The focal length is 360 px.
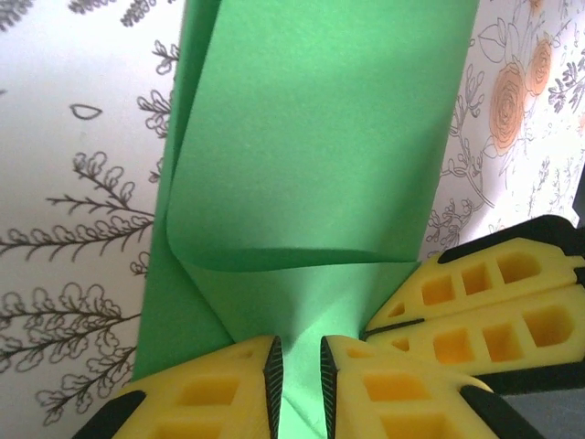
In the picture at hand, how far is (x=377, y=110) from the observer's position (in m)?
0.099

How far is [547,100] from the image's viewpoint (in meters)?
0.196

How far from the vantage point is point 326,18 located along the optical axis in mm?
82

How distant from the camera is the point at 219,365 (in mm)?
72

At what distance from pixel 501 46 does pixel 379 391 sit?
5.92 inches

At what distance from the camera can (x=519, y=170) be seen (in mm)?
188

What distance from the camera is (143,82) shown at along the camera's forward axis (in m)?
0.063

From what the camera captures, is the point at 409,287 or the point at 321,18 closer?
the point at 321,18

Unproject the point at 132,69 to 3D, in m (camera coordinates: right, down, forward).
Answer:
(-0.028, -0.026, 0.061)

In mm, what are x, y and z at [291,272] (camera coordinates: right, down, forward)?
(-1, 13, 91)

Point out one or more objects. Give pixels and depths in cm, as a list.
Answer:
- paper [321, 136]: 8.9 cm

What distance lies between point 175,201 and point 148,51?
0.089 feet

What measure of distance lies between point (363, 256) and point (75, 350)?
0.254ft

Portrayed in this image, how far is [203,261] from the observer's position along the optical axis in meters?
0.076

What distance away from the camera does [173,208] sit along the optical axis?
70 millimetres

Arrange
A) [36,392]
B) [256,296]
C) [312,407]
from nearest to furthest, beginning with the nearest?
[36,392] → [256,296] → [312,407]

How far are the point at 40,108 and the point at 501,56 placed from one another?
6.57 inches

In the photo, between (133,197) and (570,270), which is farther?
(570,270)
